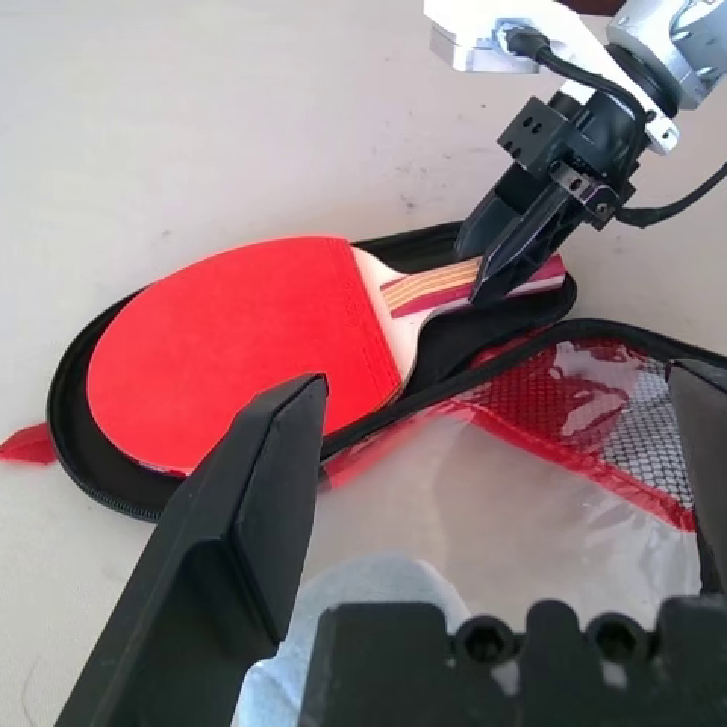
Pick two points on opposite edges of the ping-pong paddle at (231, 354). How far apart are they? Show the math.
Physical size ≈ 19.8 cm
Edges: (88, 396), (469, 286)
Apparent size = √((469 − 88)² + (396 − 286)²) = 397 px
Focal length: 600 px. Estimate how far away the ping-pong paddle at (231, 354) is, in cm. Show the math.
Distance from the camera = focal length × physical size ÷ apparent size = 600 × 19.8 ÷ 397 = 29.9 cm
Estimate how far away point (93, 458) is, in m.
0.28
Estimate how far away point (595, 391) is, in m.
0.31
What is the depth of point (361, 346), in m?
0.31
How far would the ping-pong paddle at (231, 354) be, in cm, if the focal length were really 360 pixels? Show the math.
Distance from the camera = focal length × physical size ÷ apparent size = 360 × 19.8 ÷ 397 = 18.0 cm
